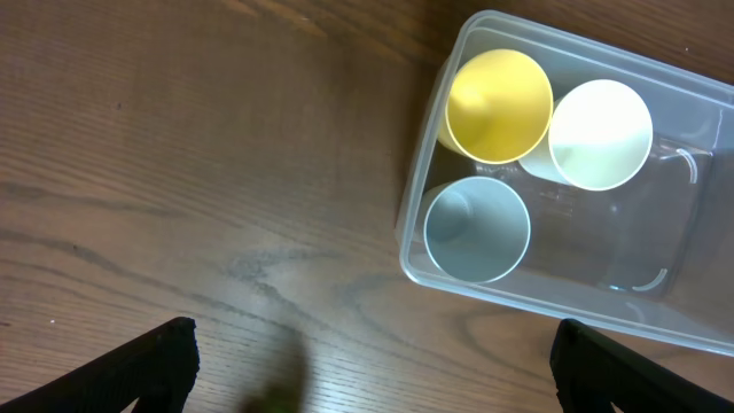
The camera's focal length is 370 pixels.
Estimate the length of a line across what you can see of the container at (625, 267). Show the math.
Real span ≈ 18.8 cm
Edge pixels: (558, 317), (623, 50)
Span in the image = √((623 - 558)² + (317 - 50)²) = 275 px
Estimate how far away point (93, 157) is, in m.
0.313
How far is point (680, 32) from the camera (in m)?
0.350
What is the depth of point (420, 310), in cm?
35.4
